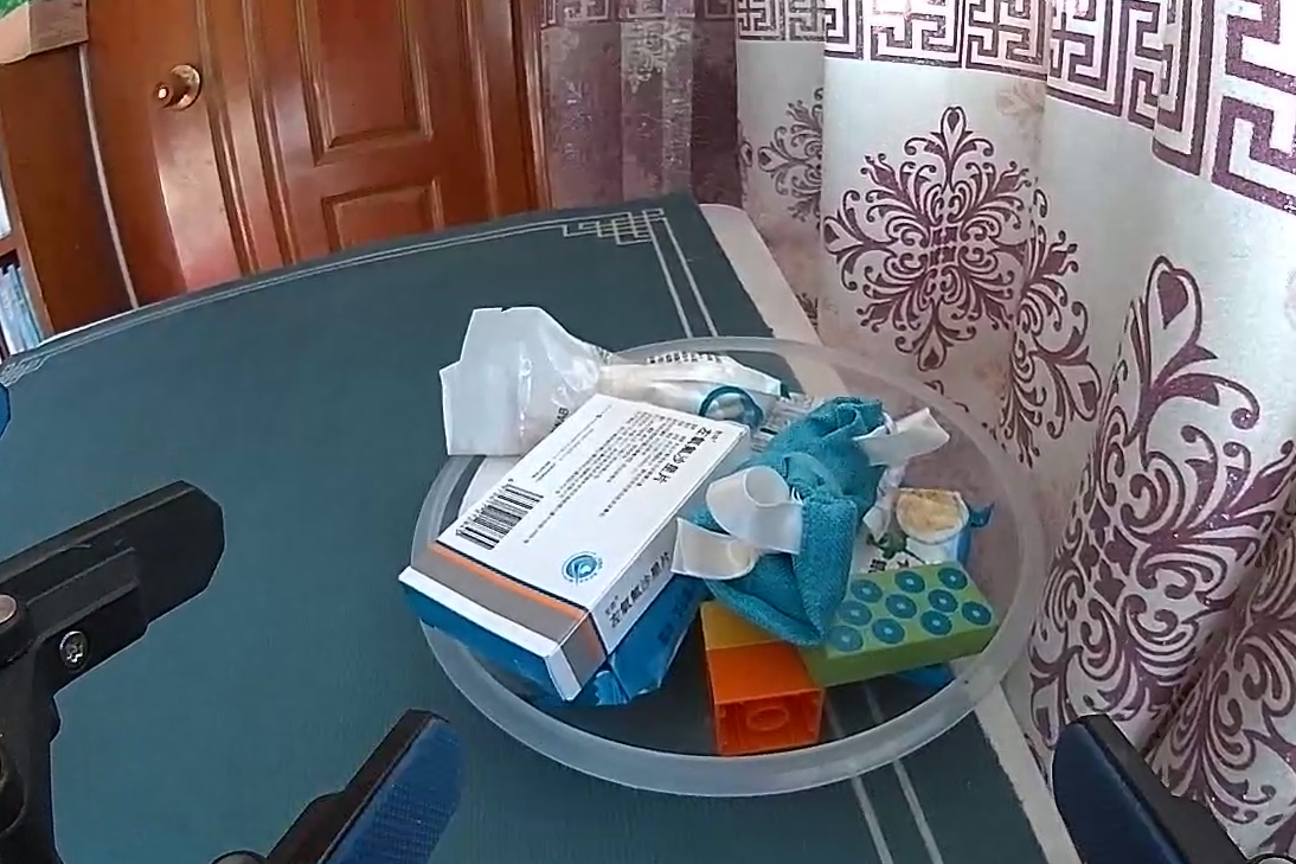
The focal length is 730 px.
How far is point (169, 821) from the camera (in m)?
0.178
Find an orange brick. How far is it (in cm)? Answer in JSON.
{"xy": [759, 693], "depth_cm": 20.0}
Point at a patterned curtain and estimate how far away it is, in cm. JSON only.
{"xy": [1287, 296], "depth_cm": 10.7}
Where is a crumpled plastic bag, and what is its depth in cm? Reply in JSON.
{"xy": [505, 379], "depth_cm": 25.5}
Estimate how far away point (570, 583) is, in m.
0.189
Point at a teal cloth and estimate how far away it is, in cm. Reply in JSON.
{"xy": [813, 522], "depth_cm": 17.7}
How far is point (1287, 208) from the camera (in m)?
0.098
